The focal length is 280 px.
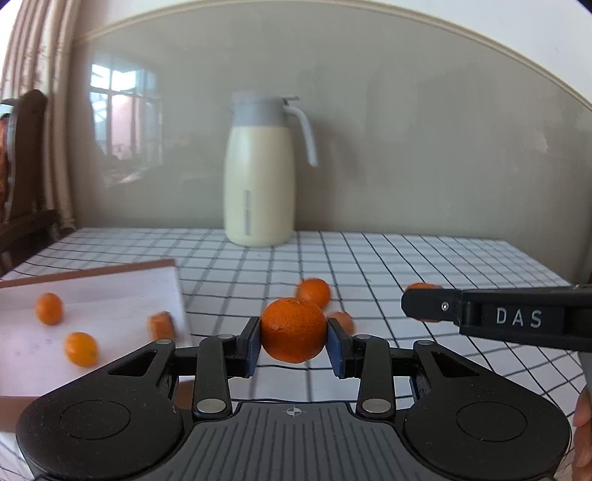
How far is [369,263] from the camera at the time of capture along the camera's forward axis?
45.9cm

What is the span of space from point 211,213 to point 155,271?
1.052ft

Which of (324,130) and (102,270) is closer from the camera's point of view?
(102,270)

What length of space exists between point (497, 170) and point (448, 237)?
0.24 meters

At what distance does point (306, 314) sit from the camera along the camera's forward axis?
0.440 ft

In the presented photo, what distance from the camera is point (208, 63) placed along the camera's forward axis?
1.708ft

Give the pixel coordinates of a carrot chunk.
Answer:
[341, 321]

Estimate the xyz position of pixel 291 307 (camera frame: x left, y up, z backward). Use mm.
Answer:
(2, -33, -137)

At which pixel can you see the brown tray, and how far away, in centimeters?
(106, 273), 29.3 centimeters

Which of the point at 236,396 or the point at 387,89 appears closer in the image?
the point at 236,396

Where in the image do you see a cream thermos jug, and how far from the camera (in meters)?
(260,173), 0.466 meters

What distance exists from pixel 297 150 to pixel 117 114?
46.2 cm

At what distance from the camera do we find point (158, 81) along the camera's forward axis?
52.7 cm

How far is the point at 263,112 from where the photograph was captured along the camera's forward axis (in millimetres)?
442

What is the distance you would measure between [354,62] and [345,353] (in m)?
0.62

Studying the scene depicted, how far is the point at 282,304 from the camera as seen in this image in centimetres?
14.0

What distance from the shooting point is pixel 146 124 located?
0.56 meters

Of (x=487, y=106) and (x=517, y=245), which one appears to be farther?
(x=517, y=245)

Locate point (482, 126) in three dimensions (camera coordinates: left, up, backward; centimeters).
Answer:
(-46.9, 29.6, -55.6)

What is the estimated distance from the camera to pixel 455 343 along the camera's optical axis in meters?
0.26
